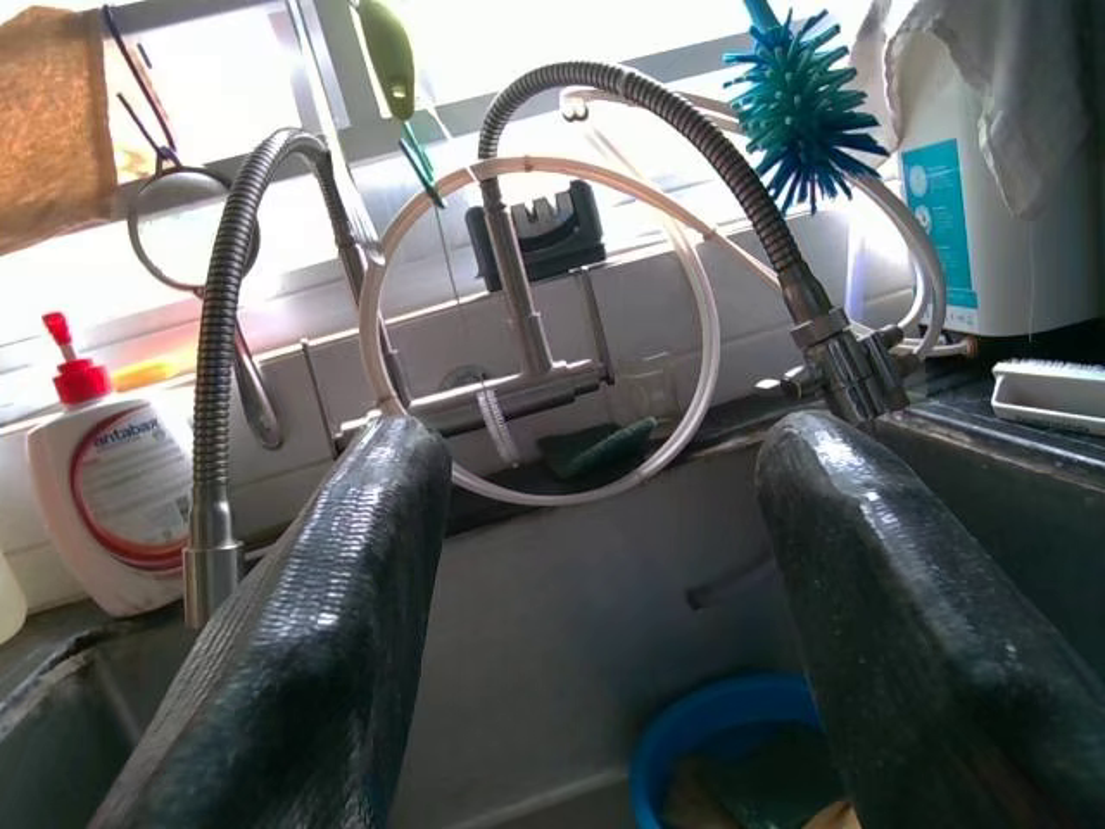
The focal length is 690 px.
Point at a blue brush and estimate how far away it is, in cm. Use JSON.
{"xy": [796, 107], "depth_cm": 31.1}
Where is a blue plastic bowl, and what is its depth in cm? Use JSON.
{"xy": [727, 717], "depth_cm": 47.2}
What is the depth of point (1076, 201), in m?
0.35
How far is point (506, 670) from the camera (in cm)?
46.5
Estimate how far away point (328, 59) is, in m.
0.43
